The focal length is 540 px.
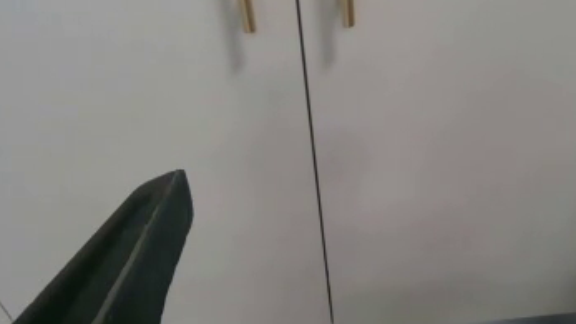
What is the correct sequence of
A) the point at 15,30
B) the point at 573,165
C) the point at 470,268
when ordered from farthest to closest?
1. the point at 470,268
2. the point at 573,165
3. the point at 15,30

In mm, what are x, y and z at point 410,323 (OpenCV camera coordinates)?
(168, 222, 717)

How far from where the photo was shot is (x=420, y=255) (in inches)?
25.19

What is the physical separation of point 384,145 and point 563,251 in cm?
29.5

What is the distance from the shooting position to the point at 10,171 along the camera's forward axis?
1.841 ft

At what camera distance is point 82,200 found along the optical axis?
1.914 feet

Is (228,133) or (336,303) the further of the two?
(336,303)

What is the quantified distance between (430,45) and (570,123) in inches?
7.09

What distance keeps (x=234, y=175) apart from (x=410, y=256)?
237 millimetres

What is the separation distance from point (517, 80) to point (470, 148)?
0.08 m

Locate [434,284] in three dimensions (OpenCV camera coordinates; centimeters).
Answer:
(18.7, 15.8, 67.3)

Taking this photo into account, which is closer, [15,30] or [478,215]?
[15,30]

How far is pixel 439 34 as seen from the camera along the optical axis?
48.2 centimetres

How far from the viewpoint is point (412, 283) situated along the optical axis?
0.67 m

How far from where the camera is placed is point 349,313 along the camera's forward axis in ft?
2.31

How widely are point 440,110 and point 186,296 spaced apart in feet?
1.24

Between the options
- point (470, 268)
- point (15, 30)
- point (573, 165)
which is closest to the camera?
point (15, 30)

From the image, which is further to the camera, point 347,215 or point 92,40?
point 347,215

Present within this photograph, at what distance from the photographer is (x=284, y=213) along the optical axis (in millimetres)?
600

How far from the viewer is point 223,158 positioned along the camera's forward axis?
1.826ft

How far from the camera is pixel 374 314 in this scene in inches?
27.73

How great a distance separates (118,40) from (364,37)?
0.684 ft

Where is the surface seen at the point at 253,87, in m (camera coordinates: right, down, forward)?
(-0.031, -0.067, 0.512)
